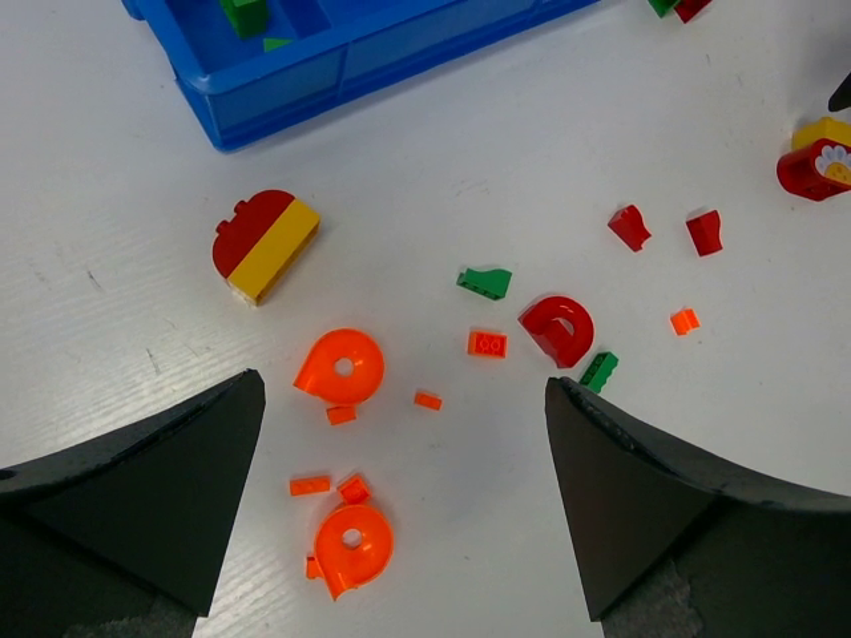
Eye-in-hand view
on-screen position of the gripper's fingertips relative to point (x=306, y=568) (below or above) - Above.
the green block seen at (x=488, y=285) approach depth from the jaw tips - 16.6 cm.
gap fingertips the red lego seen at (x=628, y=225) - 30.7 cm.
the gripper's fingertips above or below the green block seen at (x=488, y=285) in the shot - Below.
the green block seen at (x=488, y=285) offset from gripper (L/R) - 4.8 cm to the right.
